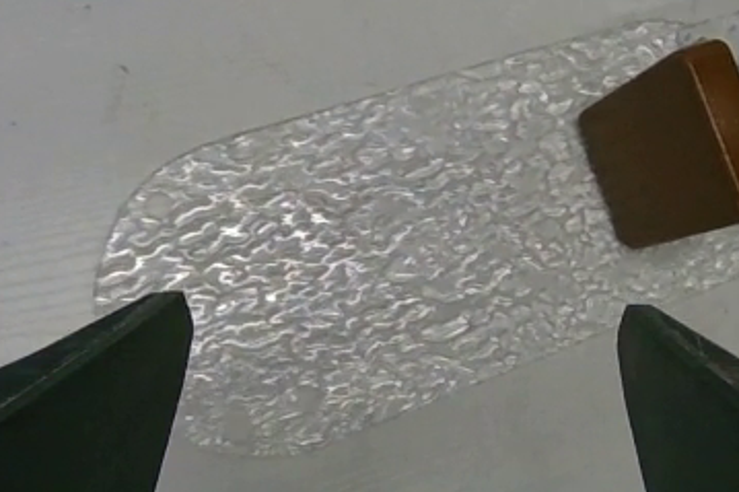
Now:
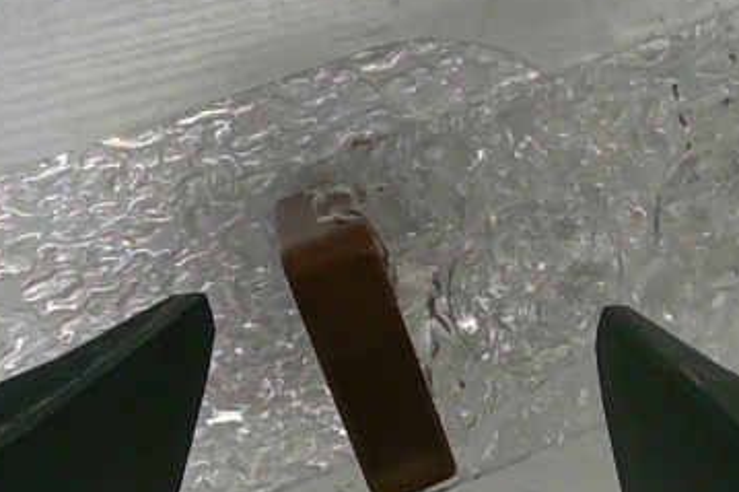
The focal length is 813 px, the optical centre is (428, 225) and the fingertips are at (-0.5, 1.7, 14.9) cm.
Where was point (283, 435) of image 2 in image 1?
[581, 298]
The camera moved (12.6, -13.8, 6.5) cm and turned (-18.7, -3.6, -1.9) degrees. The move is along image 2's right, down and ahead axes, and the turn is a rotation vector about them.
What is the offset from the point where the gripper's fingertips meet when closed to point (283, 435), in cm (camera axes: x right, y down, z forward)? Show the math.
In image 1: (581, 298)
Lens distortion: small
Without the rotation = (581, 298) rotated by (18.7, 3.6, 1.9) degrees = (641, 34)
Disparity in y = 34 - 435 = -401 px
Pixels from centre = 34 - 225 = -191 px
Depth = (focal length * move down - pixels from centre * move ahead) / disparity = (813 * (-13.8) - (-191) * 6.5) / (-401) = (-11219.4 - (-1241.5)) / (-401) = -9977.9 / (-401) = 24.9 cm
Right of the camera = (x - centre x) * depth / focal length = (283 - 428) * 24.9 / 813 = -4.4 cm
Down from the camera = (y - centre y) * depth / focal length = (435 - 225) * 24.9 / 813 = 6.4 cm
From the fingertips = (right, down, depth) - fingertips = (-4.4, 6.4, 24.9) - (-0.5, 1.7, 14.9) = (-3.9, 4.7, 10.0) cm
Between the fingers? no
